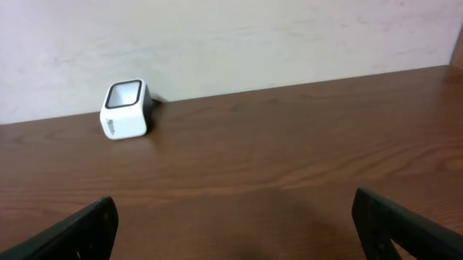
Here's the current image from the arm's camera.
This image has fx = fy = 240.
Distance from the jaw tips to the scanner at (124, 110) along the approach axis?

0.364 metres ahead.

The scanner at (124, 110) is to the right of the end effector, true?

No.

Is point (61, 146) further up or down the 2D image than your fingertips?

Point (61, 146) is further up in the 2D image.

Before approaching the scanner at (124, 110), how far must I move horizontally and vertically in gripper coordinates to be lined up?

It's 0.210 metres left and 0.089 metres down in the gripper's frame.

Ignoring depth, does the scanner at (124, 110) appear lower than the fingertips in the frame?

No.

